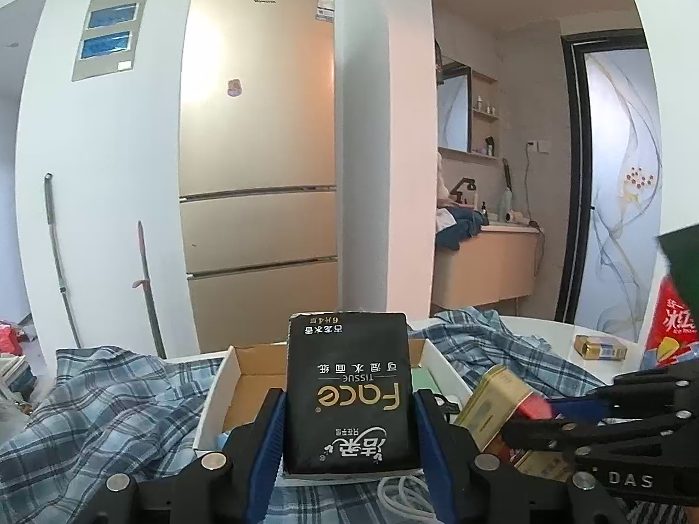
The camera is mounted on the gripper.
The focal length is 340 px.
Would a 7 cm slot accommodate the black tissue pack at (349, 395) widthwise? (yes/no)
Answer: Yes.
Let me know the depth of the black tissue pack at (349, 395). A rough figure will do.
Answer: 11 cm.
